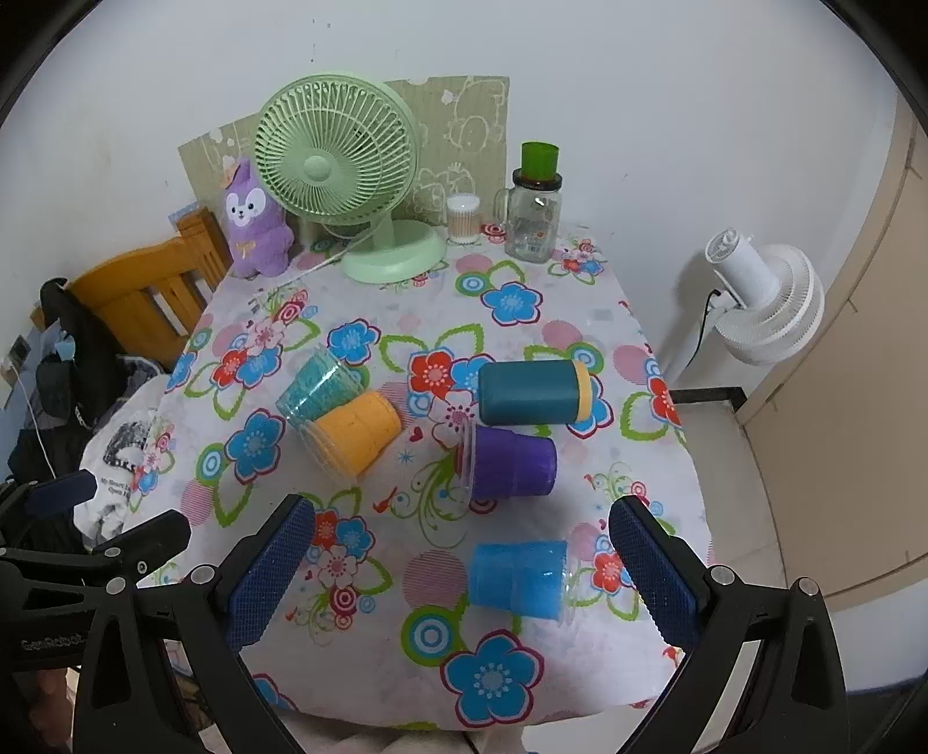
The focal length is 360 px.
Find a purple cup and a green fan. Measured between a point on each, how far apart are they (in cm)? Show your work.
Purple cup: at (504, 464), depth: about 28.0 cm
Green fan: at (336, 145), depth: about 29.4 cm
Gap across the image: about 36.3 cm
Depth gap = 29.4 - 28.0 = 1.4 cm
Total distance = sqrt(gap across the image^2 + depth gap^2) = sqrt(36.3^2 + 1.4^2) = 36.3 cm
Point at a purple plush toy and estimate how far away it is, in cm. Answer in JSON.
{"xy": [259, 236], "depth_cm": 48.9}
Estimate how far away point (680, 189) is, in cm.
52.6
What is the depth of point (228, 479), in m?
0.34
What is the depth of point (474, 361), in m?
0.42
